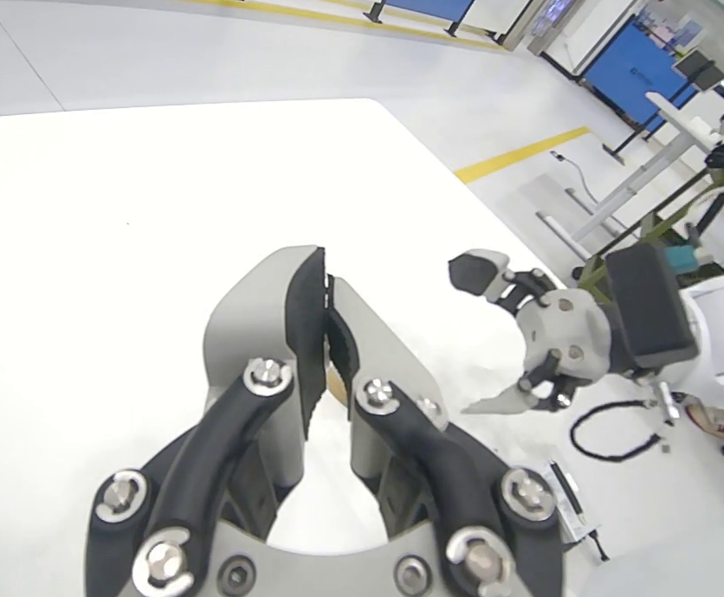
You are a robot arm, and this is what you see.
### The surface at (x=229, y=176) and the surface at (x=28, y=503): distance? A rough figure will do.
36 cm

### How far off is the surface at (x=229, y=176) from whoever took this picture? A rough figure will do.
47 cm

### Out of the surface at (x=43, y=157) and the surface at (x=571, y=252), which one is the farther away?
the surface at (x=571, y=252)

